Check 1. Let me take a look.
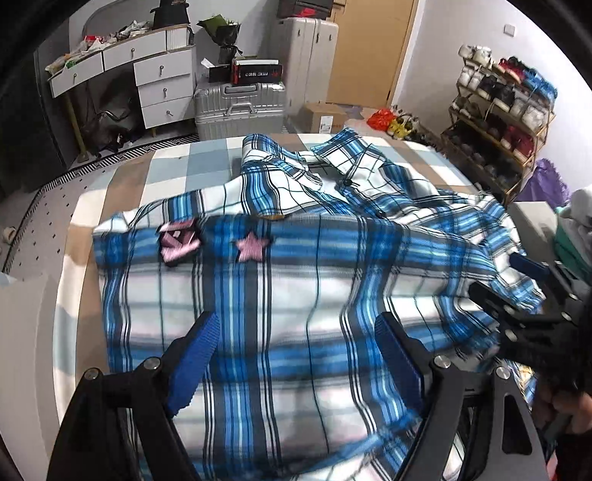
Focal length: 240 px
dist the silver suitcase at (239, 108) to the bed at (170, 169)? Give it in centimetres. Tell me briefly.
Close to 82.5 cm.
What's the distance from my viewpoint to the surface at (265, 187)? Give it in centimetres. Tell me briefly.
Around 25.9 cm.
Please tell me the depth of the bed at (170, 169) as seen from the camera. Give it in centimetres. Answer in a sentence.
That's 29.9 cm.
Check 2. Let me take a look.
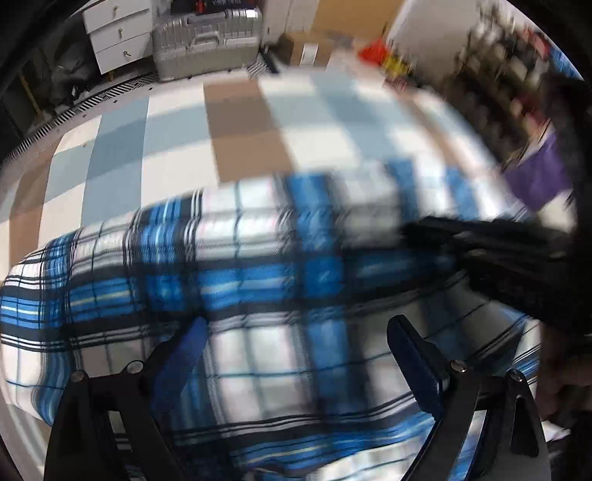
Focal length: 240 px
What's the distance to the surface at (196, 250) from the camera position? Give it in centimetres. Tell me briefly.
About 12.5 cm.
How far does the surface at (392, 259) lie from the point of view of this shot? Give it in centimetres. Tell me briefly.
Depth: 15.5 cm.
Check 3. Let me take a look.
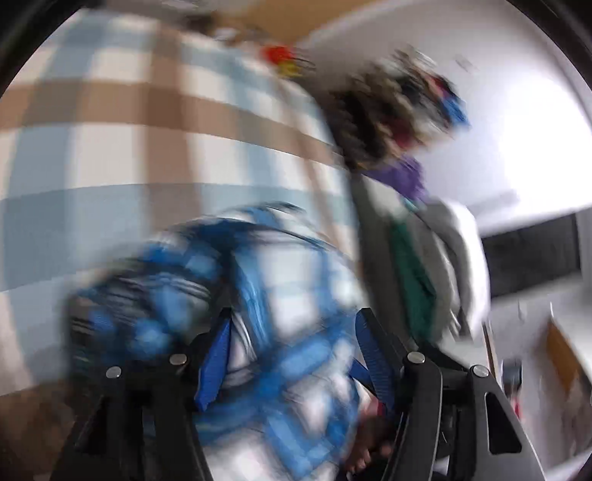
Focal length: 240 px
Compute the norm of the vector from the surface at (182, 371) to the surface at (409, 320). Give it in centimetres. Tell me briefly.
Just about 46.6 cm.
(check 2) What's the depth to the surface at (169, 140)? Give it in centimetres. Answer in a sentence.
I'd say 15.1 cm.
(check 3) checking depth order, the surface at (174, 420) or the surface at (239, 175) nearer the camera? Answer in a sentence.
The surface at (174, 420) is nearer the lens.
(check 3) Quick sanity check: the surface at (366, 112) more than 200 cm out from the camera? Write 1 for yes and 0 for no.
0
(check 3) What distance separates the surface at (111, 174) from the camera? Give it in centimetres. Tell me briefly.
Close to 14.1 cm.
